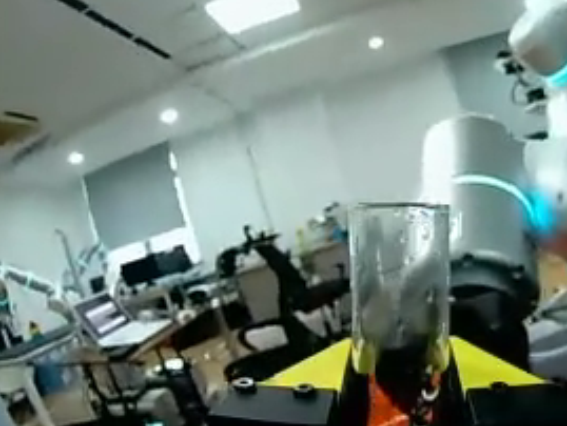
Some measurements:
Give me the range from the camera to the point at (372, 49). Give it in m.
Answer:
The camera is 4.484 m from the point at (372, 49).
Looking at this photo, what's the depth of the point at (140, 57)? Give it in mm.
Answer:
That's 3388 mm.
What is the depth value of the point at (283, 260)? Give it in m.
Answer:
Maybe 2.935 m.
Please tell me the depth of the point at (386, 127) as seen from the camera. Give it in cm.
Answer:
Estimated at 508.3 cm.
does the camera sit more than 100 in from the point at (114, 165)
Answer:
Yes.
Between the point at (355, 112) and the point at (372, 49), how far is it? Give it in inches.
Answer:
About 34.4 in.
